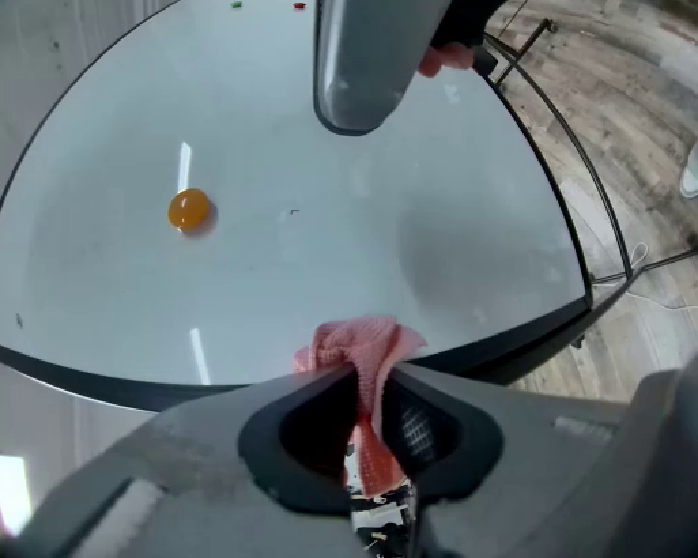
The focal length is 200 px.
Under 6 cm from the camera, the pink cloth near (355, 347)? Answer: no
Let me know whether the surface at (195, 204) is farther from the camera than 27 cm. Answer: no
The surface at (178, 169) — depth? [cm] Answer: Around 12.3 cm.
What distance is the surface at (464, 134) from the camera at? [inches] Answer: 7.7 in.
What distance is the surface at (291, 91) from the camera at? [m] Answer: The depth is 0.158 m.
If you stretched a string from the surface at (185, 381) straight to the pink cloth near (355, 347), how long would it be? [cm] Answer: About 10.6 cm.
